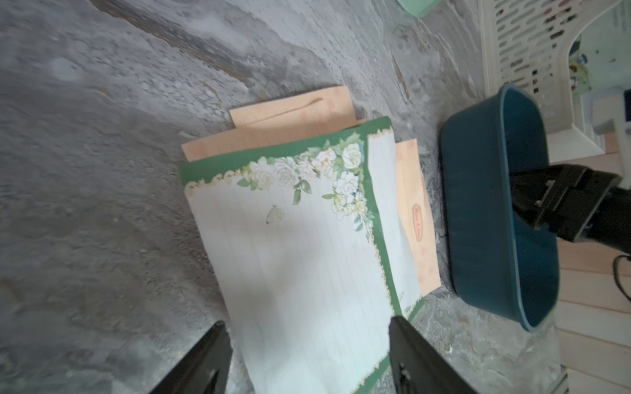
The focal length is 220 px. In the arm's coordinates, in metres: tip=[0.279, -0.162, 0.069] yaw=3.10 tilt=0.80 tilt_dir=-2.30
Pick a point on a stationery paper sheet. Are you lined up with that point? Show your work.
Stationery paper sheet: at (292, 218)
Where the gripper would land if lowered vertically: (269, 298)
Gap right in the image ≈ 0.011 m
Gap up in the image ≈ 0.046 m
Image right, in the arm's axes = (cos(yaw), sin(yaw)) = (cos(3.10), sin(3.10)) = (-0.999, 0.042)
Image up, in the arm's axes = (-sin(yaw), cos(yaw)) = (-0.042, -0.999)
Move = gap right · image right + gap up · image up = 0.011 · (-0.999, 0.042) + 0.046 · (-0.042, -0.999) = (-0.013, -0.045) m
New position = tip + move = (0.279, -0.162) + (-0.013, -0.045) = (0.266, -0.207) m
Length of the move = √((-0.013)² + (-0.045)²) = 0.047 m
Lined up (within 0.02 m)? 0.047 ≥ 0.02, so no
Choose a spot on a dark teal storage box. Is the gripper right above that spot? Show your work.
Dark teal storage box: at (502, 256)
Where the gripper would land if lowered vertically: (269, 298)
Gap right in the image ≈ 0.214 m
Gap up in the image ≈ 0.014 m
Image right, in the arm's axes = (cos(yaw), sin(yaw)) = (cos(3.10), sin(3.10)) = (-0.999, 0.042)
Image up, in the arm's axes = (-sin(yaw), cos(yaw)) = (-0.042, -0.999)
Move = gap right · image right + gap up · image up = 0.214 · (-0.999, 0.042) + 0.014 · (-0.042, -0.999) = (-0.214, -0.005) m
New position = tip + move = (0.279, -0.162) + (-0.214, -0.005) = (0.065, -0.167) m
Length of the move = √((-0.214)² + (-0.005)²) = 0.214 m
Lined up (within 0.02 m)? 0.214 ≥ 0.02, so no
